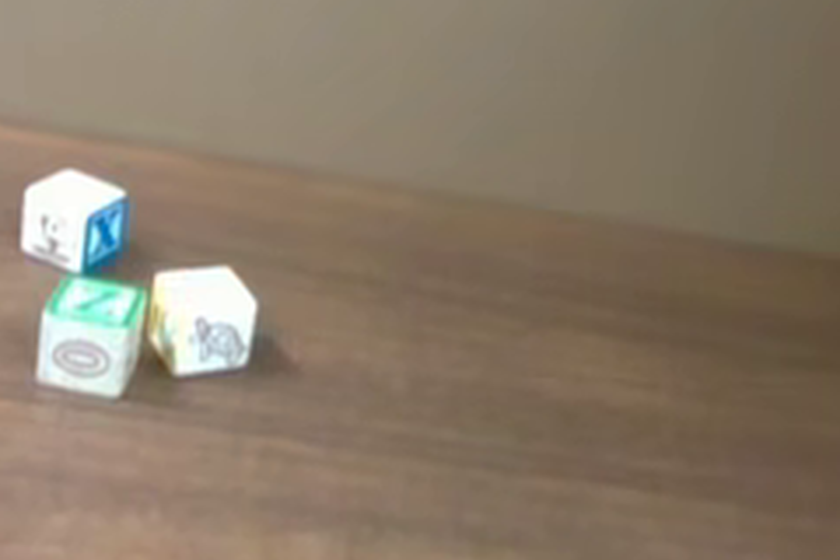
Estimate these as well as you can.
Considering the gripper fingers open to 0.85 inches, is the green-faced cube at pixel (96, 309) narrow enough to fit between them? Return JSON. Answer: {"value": false}
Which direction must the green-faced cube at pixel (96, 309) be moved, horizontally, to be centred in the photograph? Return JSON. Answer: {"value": "right"}
